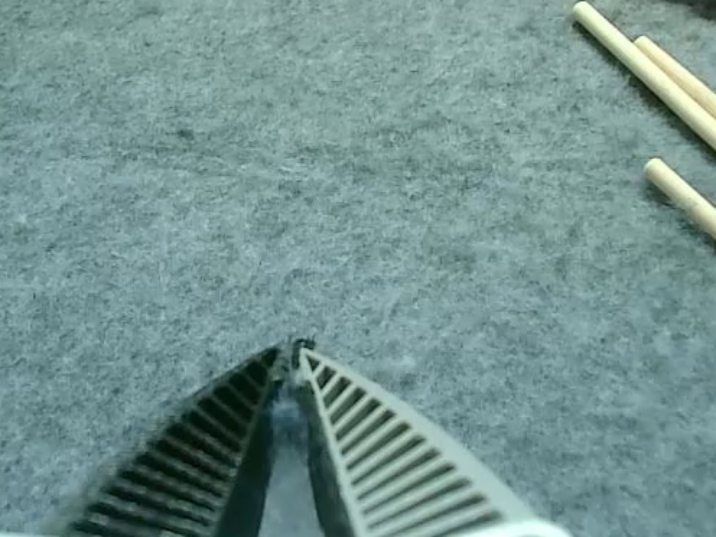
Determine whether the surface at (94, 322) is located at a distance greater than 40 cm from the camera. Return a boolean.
False
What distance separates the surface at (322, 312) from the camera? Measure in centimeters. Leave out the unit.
18.6
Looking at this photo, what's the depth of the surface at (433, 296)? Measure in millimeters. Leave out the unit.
183
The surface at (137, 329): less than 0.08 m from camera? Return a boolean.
False
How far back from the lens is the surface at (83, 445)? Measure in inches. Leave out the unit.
7.1
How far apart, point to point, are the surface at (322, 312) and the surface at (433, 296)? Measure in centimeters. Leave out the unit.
3.2
